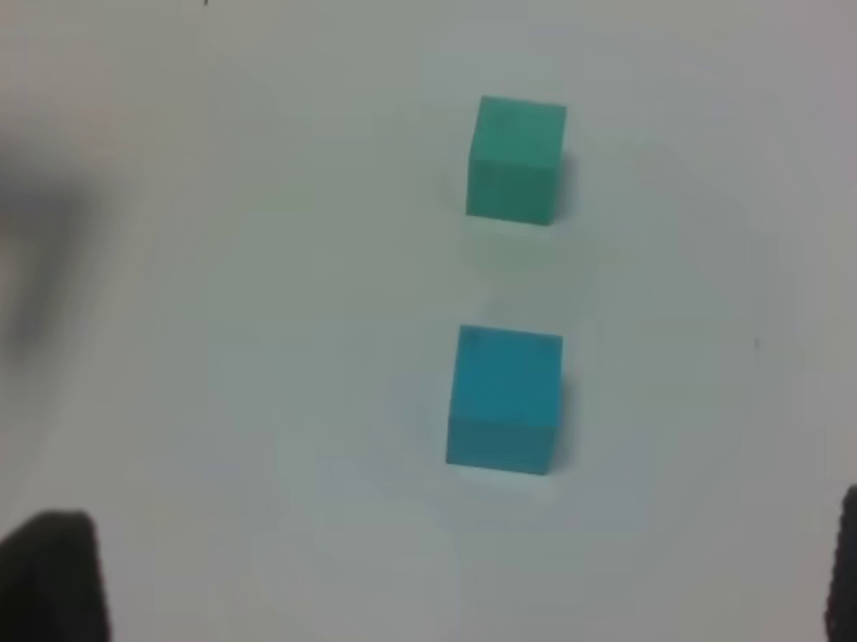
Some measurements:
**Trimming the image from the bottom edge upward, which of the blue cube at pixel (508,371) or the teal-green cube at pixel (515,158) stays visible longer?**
The teal-green cube.

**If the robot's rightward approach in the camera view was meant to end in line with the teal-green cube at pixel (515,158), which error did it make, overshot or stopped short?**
Stopped short.

